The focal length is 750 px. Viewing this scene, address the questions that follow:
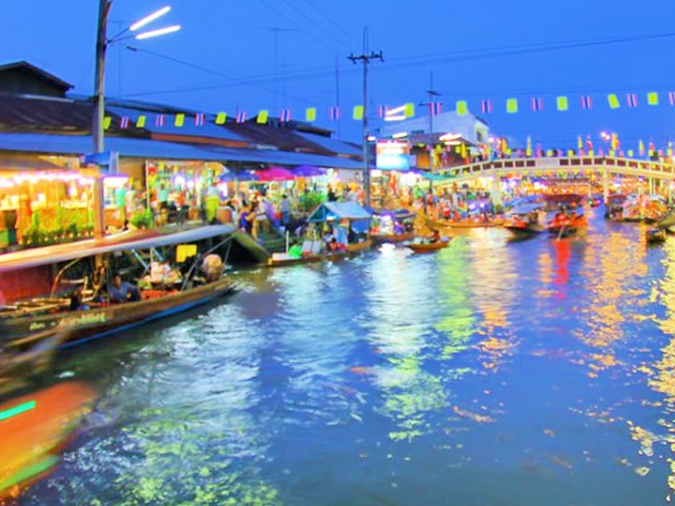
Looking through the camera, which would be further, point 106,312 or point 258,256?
point 258,256

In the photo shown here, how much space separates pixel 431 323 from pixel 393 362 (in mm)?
4166

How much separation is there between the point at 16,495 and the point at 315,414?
4.18m

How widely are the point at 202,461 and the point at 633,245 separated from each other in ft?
108

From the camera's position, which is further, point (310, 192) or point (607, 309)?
point (310, 192)

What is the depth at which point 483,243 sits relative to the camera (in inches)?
1678

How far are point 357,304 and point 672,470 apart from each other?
46.2 feet

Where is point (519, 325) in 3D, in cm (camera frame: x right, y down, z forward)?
(451, 179, 1794)

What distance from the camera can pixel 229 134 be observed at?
34.9m

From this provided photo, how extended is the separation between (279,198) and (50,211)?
54.4 ft

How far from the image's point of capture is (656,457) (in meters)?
8.78

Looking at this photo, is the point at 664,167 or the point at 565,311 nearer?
the point at 565,311

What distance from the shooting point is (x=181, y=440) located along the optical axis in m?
10.7

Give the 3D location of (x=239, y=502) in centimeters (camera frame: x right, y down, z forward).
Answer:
(-107, 278, 851)

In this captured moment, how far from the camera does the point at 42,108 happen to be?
2454 cm

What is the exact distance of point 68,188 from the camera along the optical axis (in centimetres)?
2719

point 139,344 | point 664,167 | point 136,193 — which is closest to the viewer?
point 139,344

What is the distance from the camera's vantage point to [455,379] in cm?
1324

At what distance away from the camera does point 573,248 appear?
124ft

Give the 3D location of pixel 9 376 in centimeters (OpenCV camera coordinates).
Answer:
(-384, 148, 945)

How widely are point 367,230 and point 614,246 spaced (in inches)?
520

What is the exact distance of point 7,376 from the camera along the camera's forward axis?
938 centimetres

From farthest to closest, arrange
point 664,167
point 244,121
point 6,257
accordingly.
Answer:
1. point 664,167
2. point 244,121
3. point 6,257
